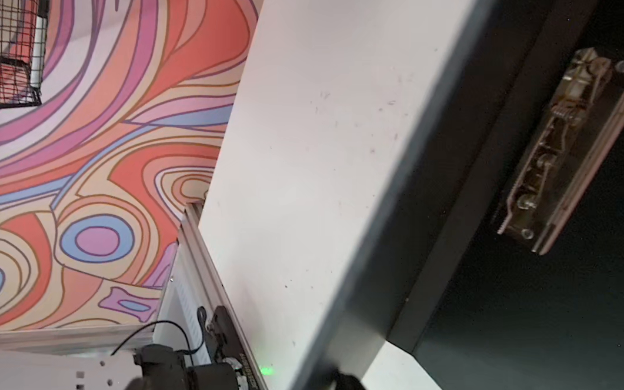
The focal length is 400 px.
Q1. How far back from the lens is the point at (313, 136) in metres? No need to be exact. Return JSON.
A1. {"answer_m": 0.41}

Q2. Distance of the point at (619, 279) relative to the point at (313, 136) in metres? No need to be exact. Return JSON.
A2. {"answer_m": 0.26}

Q3. am i right that the point at (578, 128) is further from camera than the point at (122, 27)
Return JSON.
A3. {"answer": false}

Q4. Out of the point at (304, 244) and the point at (619, 279), which is closer in? Return JSON.
A4. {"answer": "point at (619, 279)"}

Q5. How far away from the viewer does the point at (337, 389) sit in metres? No need to be exact. Return JSON.
A5. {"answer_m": 0.10}

Q6. Check whether the distance from the camera to the point at (611, 189) is below 0.38m. Return JSON.
A6. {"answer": true}

